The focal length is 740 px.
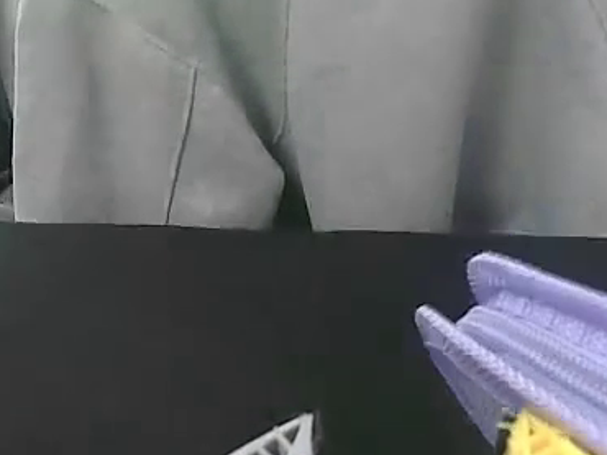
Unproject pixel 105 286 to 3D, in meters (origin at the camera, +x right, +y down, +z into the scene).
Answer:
(-0.126, 0.038, 0.491)

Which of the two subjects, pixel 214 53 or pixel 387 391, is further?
pixel 214 53

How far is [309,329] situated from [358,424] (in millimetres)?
76

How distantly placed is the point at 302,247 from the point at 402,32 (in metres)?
0.208

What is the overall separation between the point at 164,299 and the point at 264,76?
0.250 metres

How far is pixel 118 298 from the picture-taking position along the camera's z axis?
18.86 inches

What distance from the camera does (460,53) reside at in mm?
597

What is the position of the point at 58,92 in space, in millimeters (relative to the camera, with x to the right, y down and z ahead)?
(-204, -113, 642)

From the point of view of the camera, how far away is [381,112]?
62.0cm

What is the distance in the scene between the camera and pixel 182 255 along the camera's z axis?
50.9cm

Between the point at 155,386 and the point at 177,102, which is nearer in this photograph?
the point at 155,386

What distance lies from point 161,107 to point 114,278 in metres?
0.203

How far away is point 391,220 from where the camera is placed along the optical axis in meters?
0.664

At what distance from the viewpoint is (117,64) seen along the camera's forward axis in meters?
0.632

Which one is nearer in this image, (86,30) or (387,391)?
(387,391)

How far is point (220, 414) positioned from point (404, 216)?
0.325m

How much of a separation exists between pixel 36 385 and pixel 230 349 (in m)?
0.106

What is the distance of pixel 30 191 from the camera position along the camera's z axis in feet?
2.240

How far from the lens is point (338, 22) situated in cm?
59.7

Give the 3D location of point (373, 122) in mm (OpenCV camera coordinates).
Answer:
(59, -89, 625)

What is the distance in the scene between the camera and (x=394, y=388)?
38.5 centimetres
